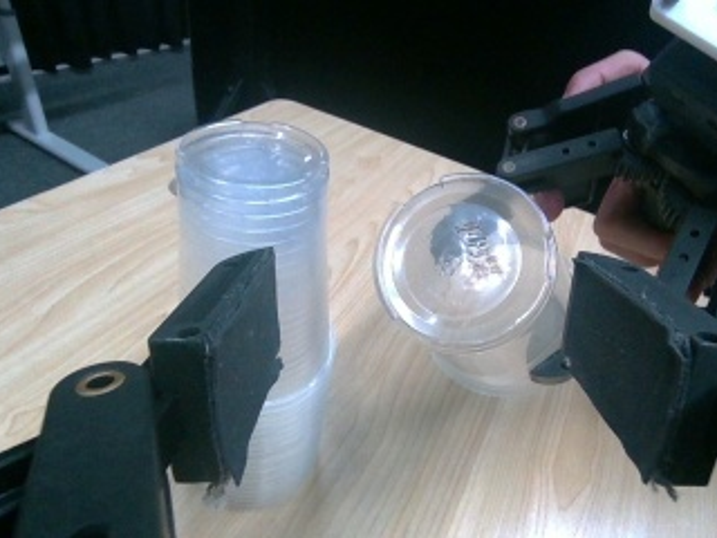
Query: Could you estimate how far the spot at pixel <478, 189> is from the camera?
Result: That's 14.4 centimeters.
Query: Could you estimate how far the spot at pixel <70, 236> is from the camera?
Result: That's 39.9 centimeters.
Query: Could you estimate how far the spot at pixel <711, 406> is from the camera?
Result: That's 6.7 centimeters.
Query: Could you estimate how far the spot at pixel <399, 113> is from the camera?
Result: That's 122.0 centimeters.
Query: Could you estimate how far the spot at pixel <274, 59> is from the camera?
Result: That's 141.4 centimeters.
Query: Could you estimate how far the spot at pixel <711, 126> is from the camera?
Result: That's 16.3 centimeters.
